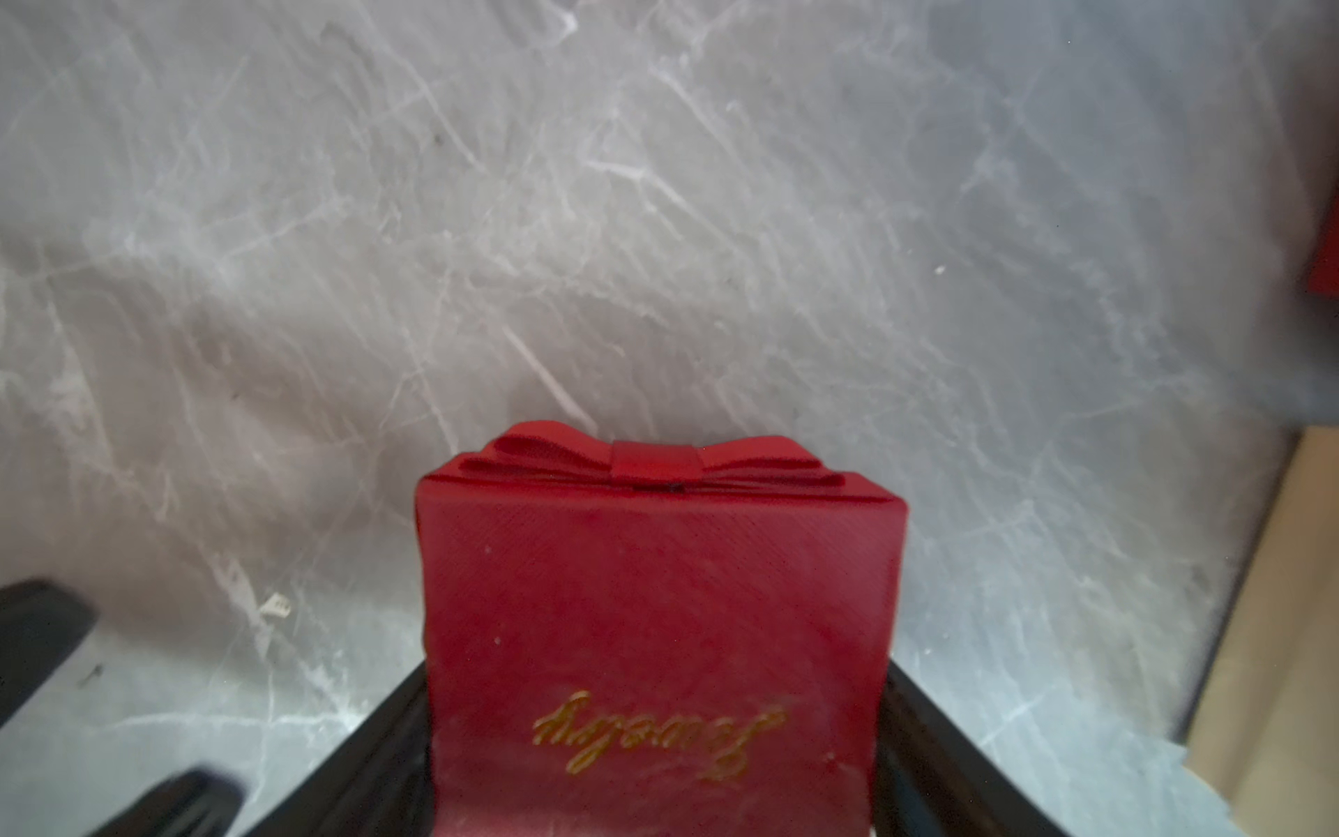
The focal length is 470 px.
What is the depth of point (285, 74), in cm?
10.9
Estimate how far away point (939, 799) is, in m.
0.061
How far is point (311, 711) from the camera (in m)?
0.125
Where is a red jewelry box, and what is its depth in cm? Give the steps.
Pixel: (671, 684)
Edge pixels: (425, 629), (891, 629)
Apparent size = 891 - 425 = 466 px
True size: about 7.7 cm
Distance = focal length * true size / apparent size = 470 * 7.7 / 466 = 7.8 cm
